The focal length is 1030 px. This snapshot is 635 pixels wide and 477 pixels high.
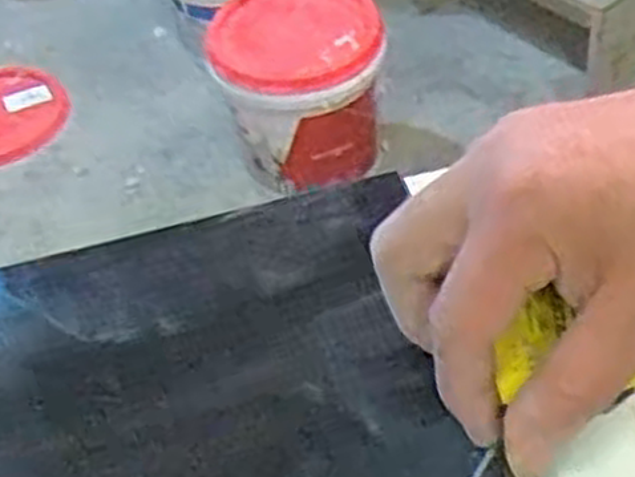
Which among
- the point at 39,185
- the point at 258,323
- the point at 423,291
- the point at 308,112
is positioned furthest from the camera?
the point at 39,185

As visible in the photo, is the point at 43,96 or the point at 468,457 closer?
the point at 468,457

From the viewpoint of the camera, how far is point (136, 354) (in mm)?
375

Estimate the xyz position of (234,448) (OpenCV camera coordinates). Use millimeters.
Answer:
(-27, 68, 344)

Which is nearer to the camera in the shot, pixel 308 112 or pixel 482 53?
pixel 308 112

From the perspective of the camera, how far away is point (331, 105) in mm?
1501

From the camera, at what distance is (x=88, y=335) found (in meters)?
0.383

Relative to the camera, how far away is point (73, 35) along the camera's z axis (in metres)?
2.111

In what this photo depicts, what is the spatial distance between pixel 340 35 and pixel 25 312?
3.958 feet

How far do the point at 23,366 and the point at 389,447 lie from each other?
13.5cm

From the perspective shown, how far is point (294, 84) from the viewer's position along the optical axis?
58.05 inches

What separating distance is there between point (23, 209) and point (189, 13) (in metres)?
0.454

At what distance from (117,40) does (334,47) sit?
68.6 cm

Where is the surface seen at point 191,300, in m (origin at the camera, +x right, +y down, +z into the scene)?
(-0.046, 0.023, 0.388)

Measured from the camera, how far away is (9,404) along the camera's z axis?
36.7 centimetres

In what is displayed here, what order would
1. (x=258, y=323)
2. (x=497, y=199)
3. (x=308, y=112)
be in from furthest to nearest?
(x=308, y=112) > (x=258, y=323) > (x=497, y=199)

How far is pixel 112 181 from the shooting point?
1877 mm

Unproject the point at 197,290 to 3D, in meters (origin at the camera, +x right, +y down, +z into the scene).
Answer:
(-0.045, 0.019, 0.391)

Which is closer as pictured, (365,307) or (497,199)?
(497,199)

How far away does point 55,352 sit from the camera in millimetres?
380

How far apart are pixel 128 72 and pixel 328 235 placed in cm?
164.7

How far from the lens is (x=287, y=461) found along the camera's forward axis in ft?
1.110

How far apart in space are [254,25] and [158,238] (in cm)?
116.0
